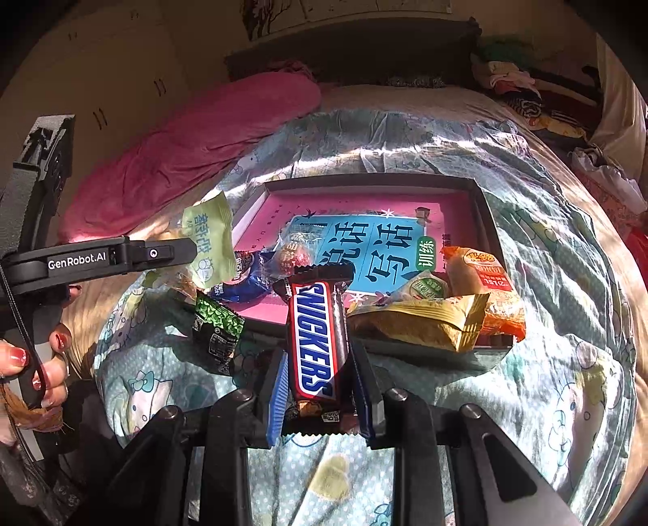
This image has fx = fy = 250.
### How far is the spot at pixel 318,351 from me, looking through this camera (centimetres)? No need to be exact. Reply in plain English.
Its depth is about 11 cm.

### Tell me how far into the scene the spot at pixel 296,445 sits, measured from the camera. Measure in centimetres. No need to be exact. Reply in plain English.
It's roughly 15 cm from the lens.

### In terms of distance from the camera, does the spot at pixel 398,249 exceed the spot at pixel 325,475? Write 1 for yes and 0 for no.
1

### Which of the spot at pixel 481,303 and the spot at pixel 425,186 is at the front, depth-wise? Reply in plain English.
Going with the spot at pixel 481,303.

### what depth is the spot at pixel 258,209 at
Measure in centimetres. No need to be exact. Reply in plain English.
Roughly 34 cm.

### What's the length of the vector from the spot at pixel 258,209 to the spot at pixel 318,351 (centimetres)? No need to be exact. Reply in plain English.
roughly 29 cm

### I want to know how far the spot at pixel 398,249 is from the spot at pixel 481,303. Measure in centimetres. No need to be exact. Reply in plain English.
That's roughly 13 cm.

